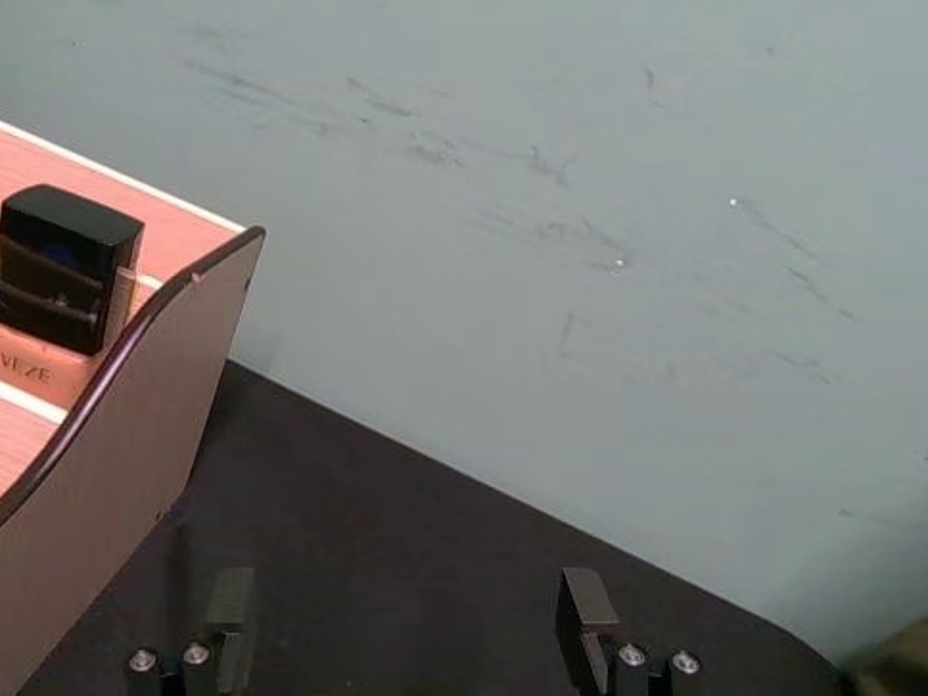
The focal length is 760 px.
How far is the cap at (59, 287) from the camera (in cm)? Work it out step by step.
Actual size ≈ 4.7 cm
Endpoints: (50, 341), (76, 194)
Size in the image = √((76 - 50)² + (341 - 194)²) = 149 px
Distance from the camera = focal length × actual size / size in the image = 760 × 4.7 / 149 = 24.0 cm
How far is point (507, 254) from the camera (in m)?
0.428
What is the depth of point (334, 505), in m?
0.387
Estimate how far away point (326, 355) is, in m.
0.482
